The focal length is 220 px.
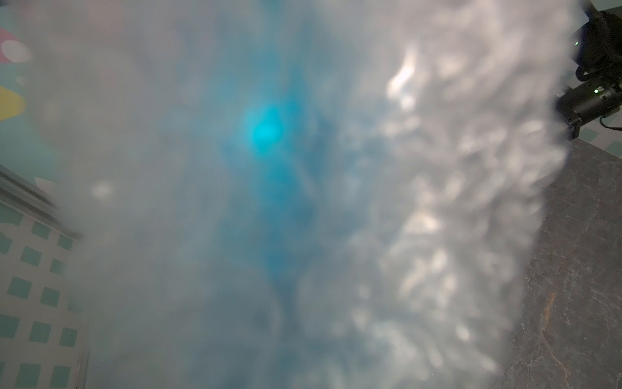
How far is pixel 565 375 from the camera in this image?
0.293 metres

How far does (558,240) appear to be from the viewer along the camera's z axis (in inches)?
15.53

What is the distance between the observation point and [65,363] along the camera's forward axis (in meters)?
0.375

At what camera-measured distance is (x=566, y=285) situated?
35.5 centimetres

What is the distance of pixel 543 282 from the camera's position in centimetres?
36.0

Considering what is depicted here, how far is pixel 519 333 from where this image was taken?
324 mm

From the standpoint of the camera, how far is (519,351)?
12.31 inches
